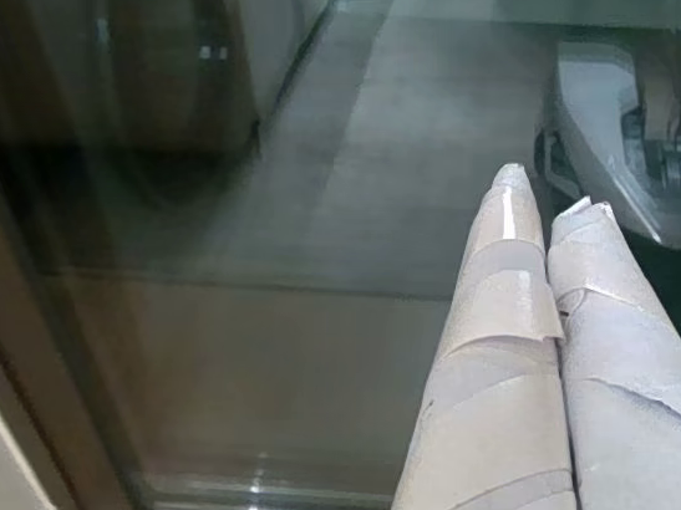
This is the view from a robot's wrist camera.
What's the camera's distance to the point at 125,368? 35.5 inches
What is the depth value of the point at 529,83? 24.3 inches
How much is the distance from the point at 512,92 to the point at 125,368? 20.3 inches
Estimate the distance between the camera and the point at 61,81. 27.3 inches
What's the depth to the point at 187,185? 29.1 inches
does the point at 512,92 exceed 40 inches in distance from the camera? no
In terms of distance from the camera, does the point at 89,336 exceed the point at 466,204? yes
